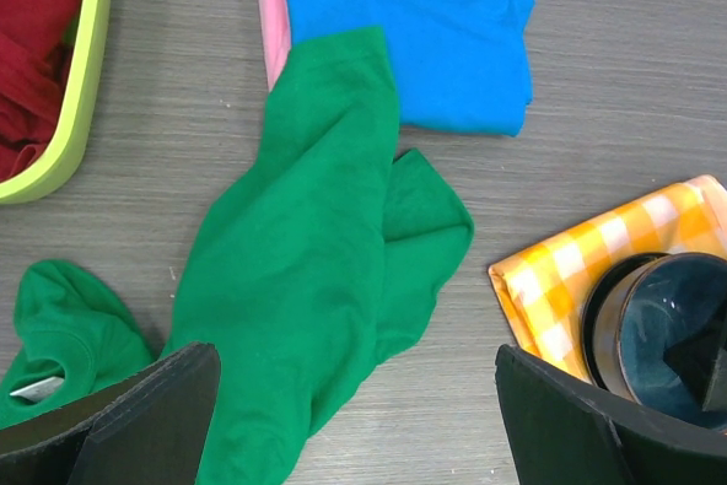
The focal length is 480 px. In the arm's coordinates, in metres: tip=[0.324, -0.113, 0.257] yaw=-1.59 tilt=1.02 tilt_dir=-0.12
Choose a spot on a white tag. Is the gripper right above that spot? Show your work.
White tag: pixel (42, 389)
Spot straight below the gripper: (311, 358)
Gap right in the image ~ -0.170 m
Gap up in the image ~ -0.020 m
Image right, in the arm's axes = (cos(yaw), sin(yaw)) = (cos(-1.59), sin(-1.59)) = (-0.019, -1.000)
Image up, in the arm's axes = (-sin(yaw), cos(yaw)) = (1.000, -0.019)
Move = gap right * image right + gap up * image up = -0.170 * (-0.019, -1.000) + (-0.020) * (1.000, -0.019) = (-0.017, 0.170) m
Target = tip + move = (0.324, -0.113) + (-0.017, 0.170) = (0.307, 0.057) m
Distance to move = sqrt((-0.017)**2 + 0.170**2) = 0.171 m
Lined up (within 0.02 m)? 0.171 >= 0.02, so no
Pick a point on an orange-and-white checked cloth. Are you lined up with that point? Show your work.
Orange-and-white checked cloth: pixel (544, 283)
Spot straight below the gripper: (311, 358)
Gap right in the image ~ 0.192 m
Gap up in the image ~ 0.063 m
Image right, in the arm's axes = (cos(yaw), sin(yaw)) = (cos(-1.59), sin(-1.59)) = (-0.019, -1.000)
Image up, in the arm's axes = (-sin(yaw), cos(yaw)) = (1.000, -0.019)
Move = gap right * image right + gap up * image up = 0.192 * (-0.019, -1.000) + 0.063 * (1.000, -0.019) = (0.059, -0.193) m
Target = tip + move = (0.324, -0.113) + (0.059, -0.193) = (0.383, -0.306) m
Distance to move = sqrt(0.059**2 + (-0.193)**2) = 0.202 m
Lined up (within 0.02 m)? 0.202 >= 0.02, so no
